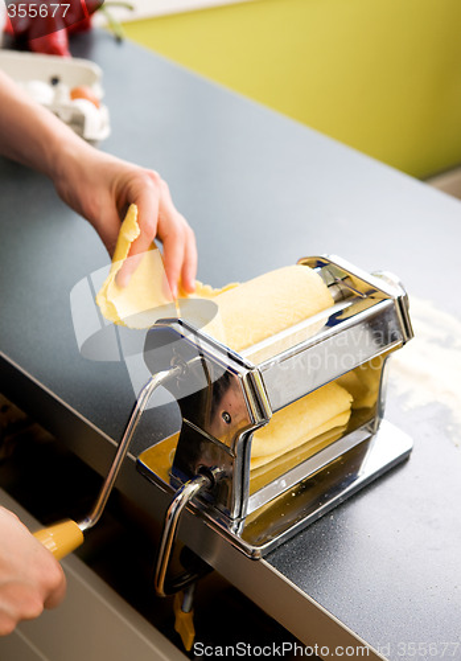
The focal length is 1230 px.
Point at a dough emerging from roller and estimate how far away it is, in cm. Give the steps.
Position in the image: (301, 423)
Edges: (251, 455), (348, 393)
Size in pixels = sqrt((348 - 251)**2 + (455 - 393)**2) = 115 px
Actual size ~ 8.9 cm
Distance = focal length * actual size / size in pixels = 1230 * 8.9 / 115 = 95.2 cm
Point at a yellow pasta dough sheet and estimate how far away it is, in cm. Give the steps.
Position in the image: (231, 300)
Edges: (105, 282), (326, 308)
Size in pixels = sqrt((326 - 105)**2 + (308 - 282)**2) = 223 px
Actual size ~ 17.3 cm
Distance = focal length * actual size / size in pixels = 1230 * 17.3 / 223 = 95.4 cm
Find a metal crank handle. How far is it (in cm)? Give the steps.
Position in the image: (75, 530)
Edges: (54, 557), (175, 366)
Size in pixels = sqrt((175 - 54)**2 + (557 - 366)**2) = 226 px
Actual size ~ 16.6 cm
Distance = focal length * actual size / size in pixels = 1230 * 16.6 / 226 = 90.3 cm
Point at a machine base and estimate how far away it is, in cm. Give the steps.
Position in the image: (299, 495)
Edges: (161, 489), (407, 455)
Size in pixels = sqrt((407 - 161)**2 + (489 - 455)**2) = 248 px
Actual size ~ 19.3 cm
Distance = focal length * actual size / size in pixels = 1230 * 19.3 / 248 = 95.7 cm
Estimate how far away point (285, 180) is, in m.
1.43
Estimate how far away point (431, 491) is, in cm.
97.4
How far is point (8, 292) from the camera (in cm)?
117.7
